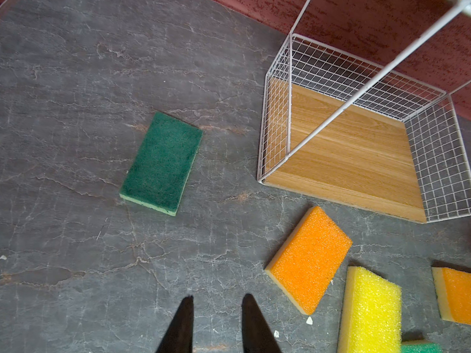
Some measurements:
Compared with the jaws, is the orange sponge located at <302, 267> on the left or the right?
Right
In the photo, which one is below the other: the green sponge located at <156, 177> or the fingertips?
The fingertips
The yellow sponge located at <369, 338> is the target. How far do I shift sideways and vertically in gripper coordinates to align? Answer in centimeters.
Right 18.6 cm, down 18.8 cm
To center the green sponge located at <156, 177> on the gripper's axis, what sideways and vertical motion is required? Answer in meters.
Left 0.071 m, down 0.025 m
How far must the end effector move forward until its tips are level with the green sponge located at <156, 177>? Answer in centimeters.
Around 17.9 cm
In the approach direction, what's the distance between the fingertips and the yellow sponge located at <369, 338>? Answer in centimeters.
Around 9.3 cm
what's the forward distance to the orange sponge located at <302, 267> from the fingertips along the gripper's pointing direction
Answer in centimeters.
Around 13.7 cm
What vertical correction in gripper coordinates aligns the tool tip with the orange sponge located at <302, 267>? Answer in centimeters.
Down 12.3 cm
